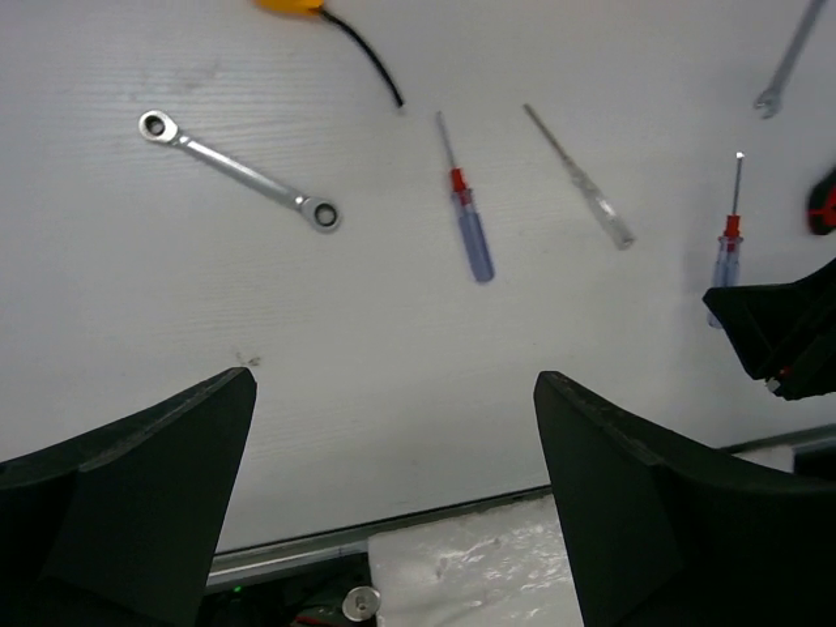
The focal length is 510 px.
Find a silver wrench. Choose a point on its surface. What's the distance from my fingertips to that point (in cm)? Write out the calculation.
Where the fingertips would meet: pixel (393, 379), depth ≈ 14.9 cm
Silver wrench: pixel (158, 127), depth ≈ 32.4 cm
Forward = object depth − fingertip depth = 32.4 − 14.9 = 17.5 cm
Right of the fingertips ≈ -15.7 cm
Down from the fingertips ≈ -14.1 cm
Straight-line distance = √(forward² + right² + down²) = √(17.5² + (-15.7)² + (-14.1)²) = 27.4 cm
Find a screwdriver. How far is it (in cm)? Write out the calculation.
Position in the image: (463, 195)
Edge pixels: (437, 113), (486, 281)
Apparent size = √((486 − 437)² + (281 − 113)²) = 175 px
True size ≈ 12.6 cm
Distance = focal length × true size / apparent size = 510 × 12.6 / 175 = 36.7 cm
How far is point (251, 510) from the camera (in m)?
0.370
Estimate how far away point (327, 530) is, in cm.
38.6
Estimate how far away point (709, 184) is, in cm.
42.0
